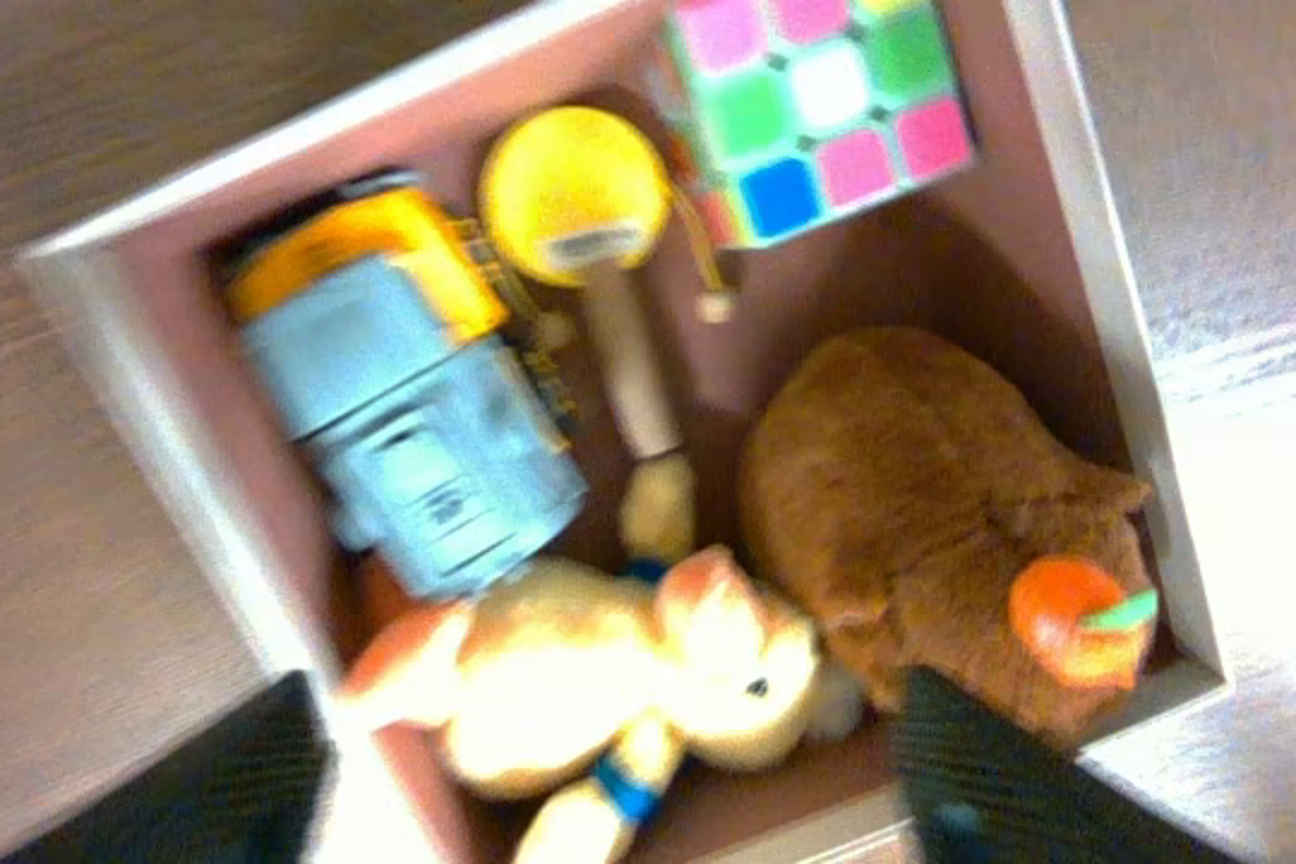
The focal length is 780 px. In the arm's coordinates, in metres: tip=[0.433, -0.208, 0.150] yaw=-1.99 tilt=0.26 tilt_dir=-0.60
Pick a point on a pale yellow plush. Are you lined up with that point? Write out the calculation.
Pale yellow plush: pixel (584, 668)
Where the gripper would land: (590, 448)
Gap right in the picture ~ -0.002 m
Gap up in the picture ~ -0.046 m
Picture right, in the arm's axes = (cos(yaw), sin(yaw)) = (cos(-1.99), sin(-1.99)) = (-0.407, -0.913)
Picture up, in the arm's axes = (-sin(yaw), cos(yaw)) = (0.913, -0.407)
Move = gap right * picture right + gap up * picture up = -0.002 * (-0.407, -0.913) + (-0.046) * (0.913, -0.407) = (-0.041, 0.021) m
New position = tip + move = (0.433, -0.208) + (-0.041, 0.021) = (0.392, -0.187) m
Length of the move = sqrt((-0.041)**2 + 0.021**2) = 0.046 m
Lined up (within 0.02 m)? 0.046 >= 0.02, so no
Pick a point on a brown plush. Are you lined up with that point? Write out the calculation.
Brown plush: pixel (915, 488)
Where the gripper would land: (590, 448)
Gap right in the picture ~ 0.068 m
Gap up in the picture ~ 0.009 m (measured in the arm's xy plane; from this camera angle, the point appears below the landing spot)
Picture right, in the arm's axes = (cos(yaw), sin(yaw)) = (cos(-1.99), sin(-1.99)) = (-0.407, -0.913)
Picture up, in the arm's axes = (-sin(yaw), cos(yaw)) = (0.913, -0.407)
Move = gap right * picture right + gap up * picture up = 0.068 * (-0.407, -0.913) + 0.009 * (0.913, -0.407) = (-0.019, -0.066) m
New position = tip + move = (0.433, -0.208) + (-0.019, -0.066) = (0.414, -0.274) m
Length of the move = sqrt((-0.019)**2 + (-0.066)**2) = 0.069 m
Lined up (within 0.02 m)? 0.069 >= 0.02, so no
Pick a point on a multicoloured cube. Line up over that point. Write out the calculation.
Multicoloured cube: pixel (802, 85)
Where the gripper would land: (590, 448)
Gap right in the picture ~ 0.045 m
Gap up in the picture ~ 0.095 m
Picture right, in the arm's axes = (cos(yaw), sin(yaw)) = (cos(-1.99), sin(-1.99)) = (-0.407, -0.913)
Picture up, in the arm's axes = (-sin(yaw), cos(yaw)) = (0.913, -0.407)
Move = gap right * picture right + gap up * picture up = 0.045 * (-0.407, -0.913) + 0.095 * (0.913, -0.407) = (0.068, -0.080) m
New position = tip + move = (0.433, -0.208) + (0.068, -0.080) = (0.501, -0.288) m
Length of the move = sqrt(0.068**2 + (-0.080)**2) = 0.105 m
Lined up to begin with (within 0.02 m)? 0.105 >= 0.02, so no
